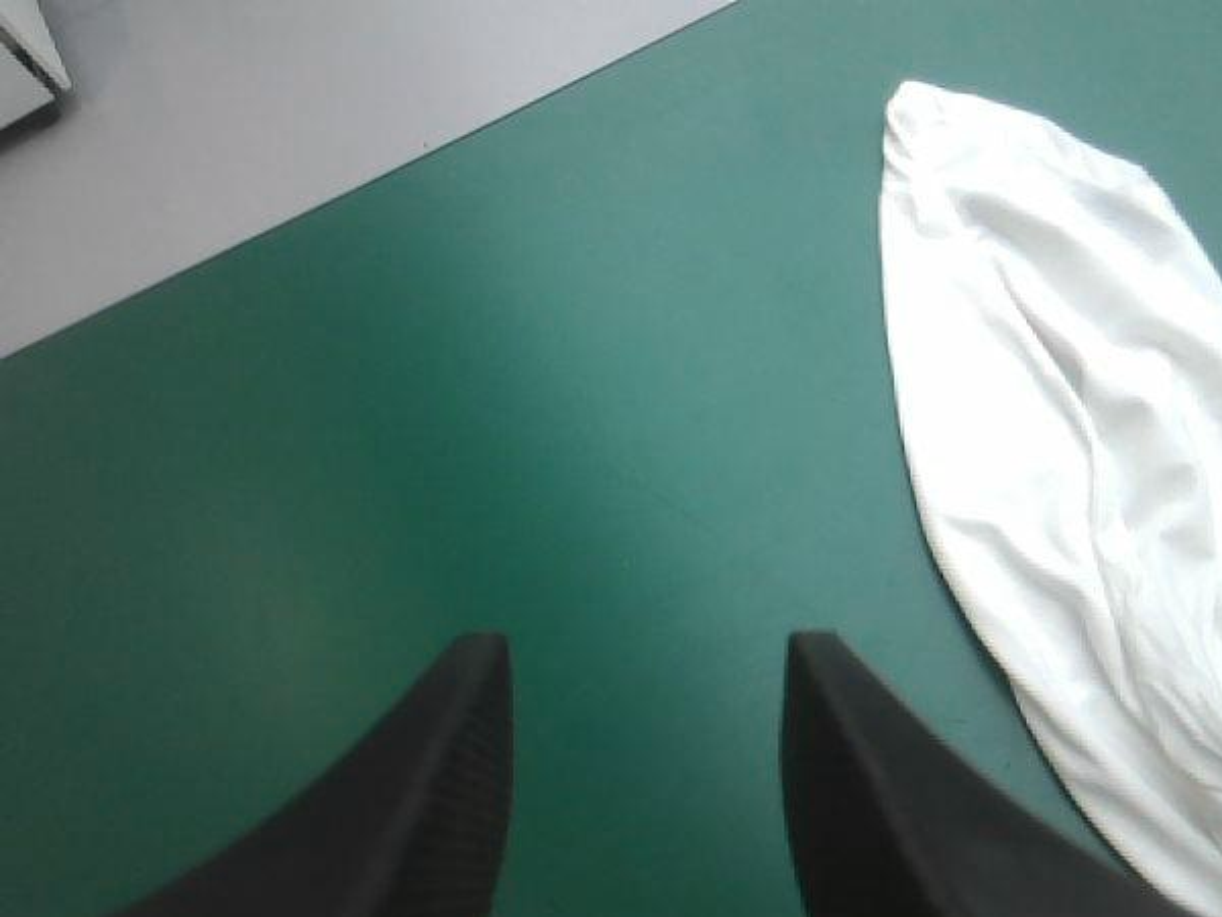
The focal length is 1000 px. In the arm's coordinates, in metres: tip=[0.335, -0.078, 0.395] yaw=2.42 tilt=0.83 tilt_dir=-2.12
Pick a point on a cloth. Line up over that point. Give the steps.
Cloth: at (1102, 426)
Spot straight below the gripper: (807, 857)
Gap right in the image ~ 0.145 m
Gap up in the image ~ 0.170 m
Image right, in the arm's axes = (cos(yaw), sin(yaw)) = (cos(2.42), sin(2.42)) = (-0.751, 0.661)
Image up, in the arm's axes = (-sin(yaw), cos(yaw)) = (-0.661, -0.751)
Move = gap right * image right + gap up * image up = 0.145 * (-0.751, 0.661) + 0.170 * (-0.661, -0.751) = (-0.221, -0.032) m
New position = tip + move = (0.335, -0.078) + (-0.221, -0.032) = (0.114, -0.110) m
Distance to move = sqrt((-0.221)**2 + (-0.032)**2) = 0.223 m
Already lined up (within 0.02 m)? 0.223 >= 0.02, so no
